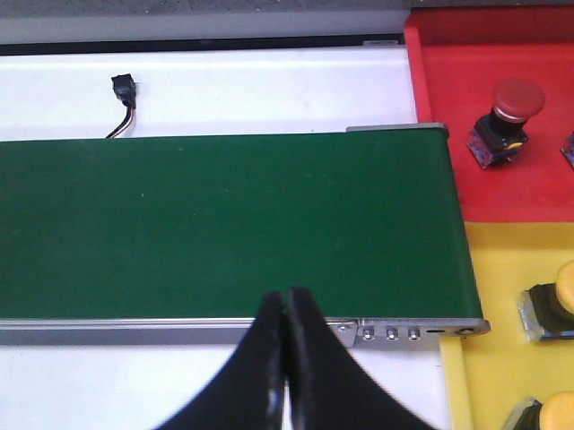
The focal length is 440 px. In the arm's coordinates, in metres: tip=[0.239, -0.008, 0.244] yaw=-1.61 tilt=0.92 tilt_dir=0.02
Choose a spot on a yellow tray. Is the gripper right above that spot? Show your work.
Yellow tray: at (517, 257)
Going straight down, the gripper lands at: (319, 412)
Offset right in the image ≈ 0.163 m
Offset up in the image ≈ 0.117 m
Image right, in the arm's axes = (cos(yaw), sin(yaw)) = (cos(-1.61), sin(-1.61)) = (-0.039, -0.999)
Image up, in the arm's axes = (-sin(yaw), cos(yaw)) = (0.999, -0.039)
Move = offset right × image right + offset up × image up = 0.163 × (-0.039, -0.999) + 0.117 × (0.999, -0.039) = (0.111, -0.167) m
New position = tip + move = (0.239, -0.008) + (0.111, -0.167) = (0.350, -0.175) m
Distance to move = √(0.111² + (-0.167)²) = 0.201 m
Lined up (within 0.02 m)? 0.201 ≥ 0.02, so no
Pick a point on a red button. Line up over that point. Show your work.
Red button: at (518, 98)
Going straight down, the gripper lands at: (319, 412)
Offset right in the image ≈ 0.165 m
Offset up in the image ≈ 0.215 m
Image right, in the arm's axes = (cos(yaw), sin(yaw)) = (cos(-1.61), sin(-1.61)) = (-0.039, -0.999)
Image up, in the arm's axes = (-sin(yaw), cos(yaw)) = (0.999, -0.039)
Move = offset right × image right + offset up × image up = 0.165 × (-0.039, -0.999) + 0.215 × (0.999, -0.039) = (0.208, -0.173) m
New position = tip + move = (0.239, -0.008) + (0.208, -0.173) = (0.447, -0.181) m
Distance to move = √(0.208² + (-0.173)²) = 0.271 m
Already lined up (within 0.02 m)? 0.271 ≥ 0.02, so no
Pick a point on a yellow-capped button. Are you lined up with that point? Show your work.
Yellow-capped button: at (565, 281)
Going straight down, the gripper lands at: (319, 412)
Offset right in the image ≈ 0.154 m
Offset up in the image ≈ 0.068 m
Image right, in the arm's axes = (cos(yaw), sin(yaw)) = (cos(-1.61), sin(-1.61)) = (-0.039, -0.999)
Image up, in the arm's axes = (-sin(yaw), cos(yaw)) = (0.999, -0.039)
Move = offset right × image right + offset up × image up = 0.154 × (-0.039, -0.999) + 0.068 × (0.999, -0.039) = (0.062, -0.156) m
New position = tip + move = (0.239, -0.008) + (0.062, -0.156) = (0.301, -0.164) m
Distance to move = √(0.062² + (-0.156)²) = 0.168 m
Lined up (within 0.02 m)? 0.168 ≥ 0.02, so no
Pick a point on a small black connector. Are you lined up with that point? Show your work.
Small black connector: at (124, 85)
Going straight down, the gripper lands at: (319, 412)
Offset right in the image ≈ -0.189 m
Offset up in the image ≈ 0.321 m
Image right, in the arm's axes = (cos(yaw), sin(yaw)) = (cos(-1.61), sin(-1.61)) = (-0.039, -0.999)
Image up, in the arm's axes = (-sin(yaw), cos(yaw)) = (0.999, -0.039)
Move = offset right × image right + offset up × image up = -0.189 × (-0.039, -0.999) + 0.321 × (0.999, -0.039) = (0.328, 0.176) m
New position = tip + move = (0.239, -0.008) + (0.328, 0.176) = (0.567, 0.168) m
Distance to move = √(0.328² + 0.176²) = 0.372 m
Lined up (within 0.02 m)? 0.372 ≥ 0.02, so no
